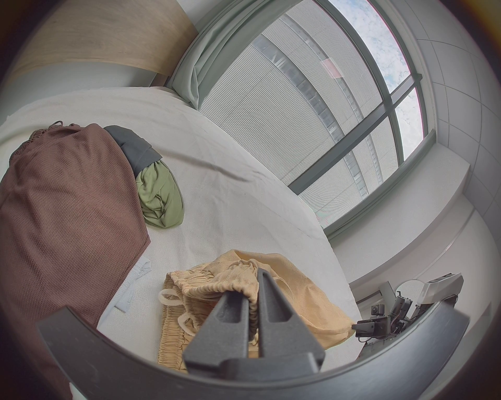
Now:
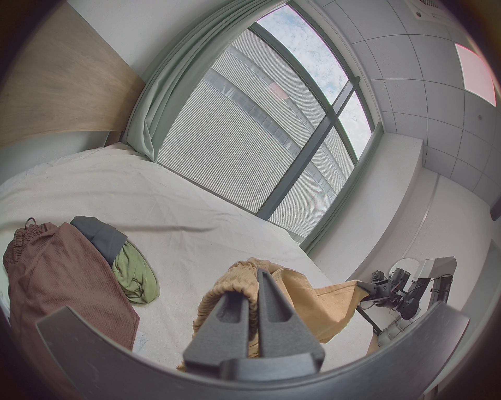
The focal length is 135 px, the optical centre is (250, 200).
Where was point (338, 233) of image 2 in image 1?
[360, 233]
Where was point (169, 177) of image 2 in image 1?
[210, 128]
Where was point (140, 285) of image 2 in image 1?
[163, 204]
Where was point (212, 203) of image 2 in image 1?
[247, 162]
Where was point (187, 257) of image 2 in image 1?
[219, 197]
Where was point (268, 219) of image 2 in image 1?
[298, 195]
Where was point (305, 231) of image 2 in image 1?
[328, 220]
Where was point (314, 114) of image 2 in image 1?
[366, 102]
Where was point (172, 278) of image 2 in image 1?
[200, 210]
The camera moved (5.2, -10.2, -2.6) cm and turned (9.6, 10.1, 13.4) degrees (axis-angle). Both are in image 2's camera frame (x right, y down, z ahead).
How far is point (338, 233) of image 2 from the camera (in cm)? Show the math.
In image 1: (360, 233)
Lens distortion: too large to triangulate
Depth: about 183.8 cm
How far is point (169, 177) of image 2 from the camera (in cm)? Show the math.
In image 1: (210, 128)
Lens distortion: too large to triangulate
Depth: about 86.2 cm
